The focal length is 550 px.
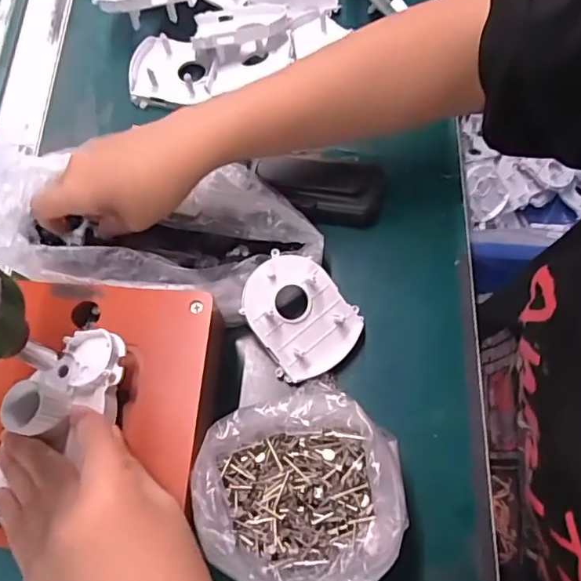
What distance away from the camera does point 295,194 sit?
41.7 centimetres

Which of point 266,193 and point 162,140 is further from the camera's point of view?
point 266,193

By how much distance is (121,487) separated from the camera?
24.3cm

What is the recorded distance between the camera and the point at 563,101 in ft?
0.992

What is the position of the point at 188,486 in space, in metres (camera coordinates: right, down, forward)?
(-0.056, 0.107, 0.296)

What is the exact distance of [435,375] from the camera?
381 millimetres

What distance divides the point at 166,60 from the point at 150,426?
32.7 cm

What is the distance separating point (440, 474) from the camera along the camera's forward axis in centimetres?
35.3

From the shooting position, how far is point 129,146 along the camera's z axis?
0.354 m

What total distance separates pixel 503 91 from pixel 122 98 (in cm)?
31.4

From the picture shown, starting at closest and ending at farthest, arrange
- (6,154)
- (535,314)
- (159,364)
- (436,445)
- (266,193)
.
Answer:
(535,314) < (159,364) < (436,445) < (266,193) < (6,154)

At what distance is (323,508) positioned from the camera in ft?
0.935

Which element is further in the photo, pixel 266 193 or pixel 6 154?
pixel 6 154

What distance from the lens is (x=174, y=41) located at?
1.585ft

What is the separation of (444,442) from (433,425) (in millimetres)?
13

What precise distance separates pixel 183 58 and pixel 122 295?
0.250 meters

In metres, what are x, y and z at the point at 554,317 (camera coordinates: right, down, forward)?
(0.126, 0.013, 0.258)

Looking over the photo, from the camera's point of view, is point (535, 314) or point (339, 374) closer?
point (535, 314)

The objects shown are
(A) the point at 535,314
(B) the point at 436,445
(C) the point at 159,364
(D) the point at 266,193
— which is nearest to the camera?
(A) the point at 535,314

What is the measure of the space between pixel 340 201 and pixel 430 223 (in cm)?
7.2

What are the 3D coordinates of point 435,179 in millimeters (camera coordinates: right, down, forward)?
(115, -88, 437)

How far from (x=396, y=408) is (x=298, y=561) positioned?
0.136 metres

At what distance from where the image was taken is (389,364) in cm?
38.6
